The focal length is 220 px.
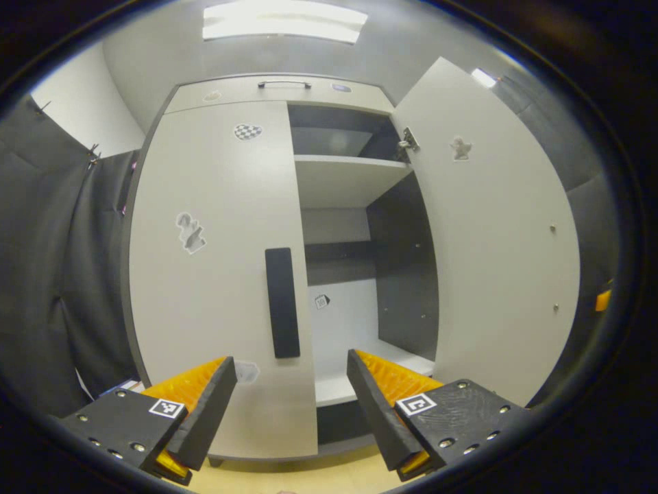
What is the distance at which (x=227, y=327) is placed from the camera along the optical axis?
0.257m

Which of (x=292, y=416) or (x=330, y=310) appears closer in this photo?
(x=292, y=416)

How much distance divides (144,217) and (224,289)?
189 millimetres

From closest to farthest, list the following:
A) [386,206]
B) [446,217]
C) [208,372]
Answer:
[208,372] < [446,217] < [386,206]

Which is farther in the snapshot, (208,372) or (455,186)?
(455,186)

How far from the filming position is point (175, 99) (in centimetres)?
30.4

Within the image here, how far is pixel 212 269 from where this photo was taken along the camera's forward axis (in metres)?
0.268

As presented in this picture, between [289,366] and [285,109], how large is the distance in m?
0.523

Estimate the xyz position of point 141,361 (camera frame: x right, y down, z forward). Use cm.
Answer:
(-28.2, 20.9, 20.3)

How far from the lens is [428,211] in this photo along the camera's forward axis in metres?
0.400

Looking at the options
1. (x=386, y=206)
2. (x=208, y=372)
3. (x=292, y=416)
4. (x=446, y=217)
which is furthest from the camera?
(x=386, y=206)

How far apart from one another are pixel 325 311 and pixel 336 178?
0.429 meters

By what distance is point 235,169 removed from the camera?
305 millimetres

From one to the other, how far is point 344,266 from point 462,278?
403 mm

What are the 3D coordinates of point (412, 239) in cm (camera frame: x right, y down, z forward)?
(19.1, -2.1, 47.6)

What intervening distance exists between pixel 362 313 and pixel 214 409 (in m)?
0.638

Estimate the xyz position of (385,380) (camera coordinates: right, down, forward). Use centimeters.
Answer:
(3.6, 8.2, 9.9)

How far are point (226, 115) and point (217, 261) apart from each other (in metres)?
0.328

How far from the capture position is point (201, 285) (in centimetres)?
25.9

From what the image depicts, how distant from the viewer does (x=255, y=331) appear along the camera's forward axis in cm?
26.6

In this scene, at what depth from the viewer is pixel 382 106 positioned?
422 mm

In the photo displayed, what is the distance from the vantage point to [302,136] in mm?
514

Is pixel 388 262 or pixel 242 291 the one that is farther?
pixel 388 262
